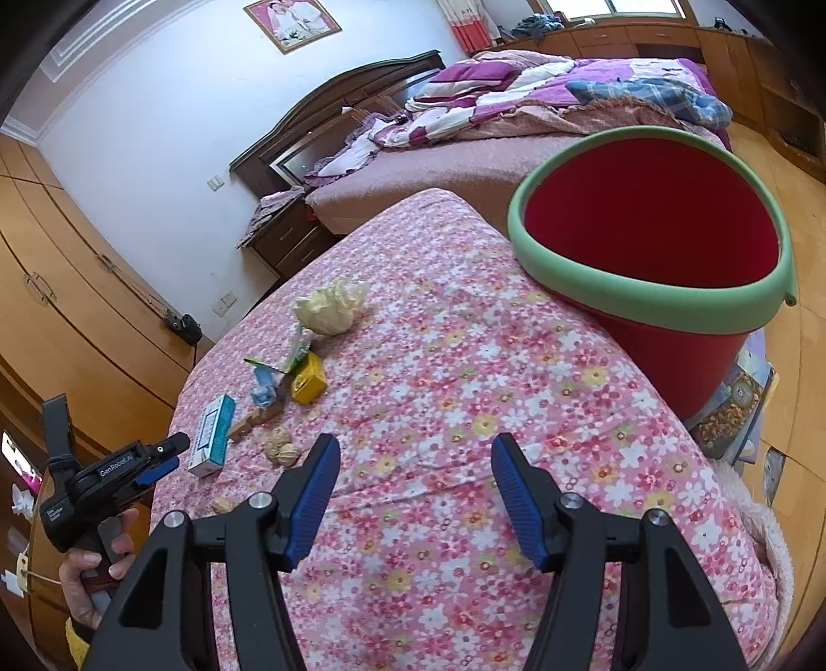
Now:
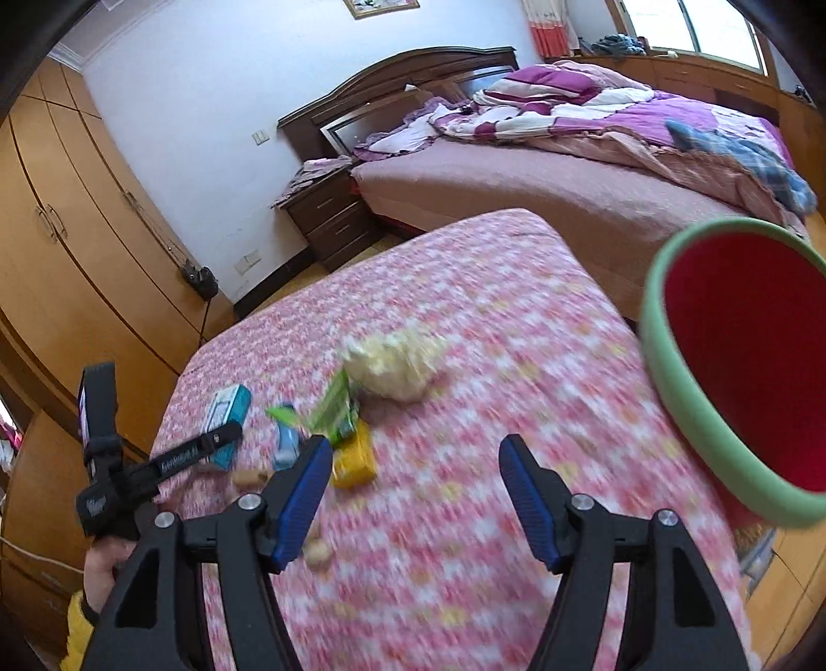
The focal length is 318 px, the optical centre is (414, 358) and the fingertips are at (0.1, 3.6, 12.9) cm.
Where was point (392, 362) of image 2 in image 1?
[326, 301]
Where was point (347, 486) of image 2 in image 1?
[307, 402]
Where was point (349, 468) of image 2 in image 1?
[304, 380]
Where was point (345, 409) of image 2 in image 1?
[299, 345]
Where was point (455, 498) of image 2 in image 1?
[379, 379]
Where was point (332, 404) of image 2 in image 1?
[293, 349]
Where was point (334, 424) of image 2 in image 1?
[293, 357]
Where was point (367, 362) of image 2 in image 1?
[309, 306]
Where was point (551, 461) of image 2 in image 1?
[442, 333]
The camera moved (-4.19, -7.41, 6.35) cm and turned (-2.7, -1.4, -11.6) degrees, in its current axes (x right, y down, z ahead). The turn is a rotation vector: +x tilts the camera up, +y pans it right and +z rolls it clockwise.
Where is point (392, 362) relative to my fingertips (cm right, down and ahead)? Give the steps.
Same point in image 1: (326, 301)
Lens distortion: small
Without the rotation = (326, 301) rotated by (2.7, 1.4, 11.6) degrees = (348, 270)
Shift in y = 270 − 362 = -92 px
Pixels from centre = 270 − 358 = -88 px
Depth = (focal length × move down − pixels from centre × move ahead) / shift = (318 × (-7.41) − (-88) × 6.35) / (-92) = (-2356.38 − (-558.8)) / (-92) = -1797.58 / (-92) = 19.5 cm
Right of the camera = (x − centre x) × depth / focal length = (392 − 414) × 19.5 / 318 = -1.3 cm
Down from the camera = (y − centre y) × depth / focal length = (362 − 358) × 19.5 / 318 = 0.2 cm
Offset = (right, down, depth) − fingertips = (-1.3, 0.2, 19.5) − (0.1, 3.6, 12.9) = (-1.4, -3.4, 6.6) cm
Would the fingertips close on that exact spot? no
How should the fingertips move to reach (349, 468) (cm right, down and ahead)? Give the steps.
Same point in image 1: (304, 380)
Lens distortion: small
Without the rotation = (304, 380) rotated by (2.7, 1.4, 11.6) degrees = (312, 343)
Shift in y = 343 − 468 = -125 px
Pixels from centre = 343 − 358 = -15 px
Depth = (focal length × move down − pixels from centre × move ahead) / shift = (318 × (-7.41) − (-15) × 6.35) / (-125) = (-2356.38 − (-95.25)) / (-125) = -2261.13 / (-125) = 18.1 cm
Right of the camera ≈ -3.9 cm
Down from the camera ≈ 6.6 cm
Offset = (right, down, depth) − fingertips = (-3.9, 6.6, 18.1) − (0.1, 3.6, 12.9) = (-4.0, 3.0, 5.2) cm
Would the fingertips close on that exact spot? no
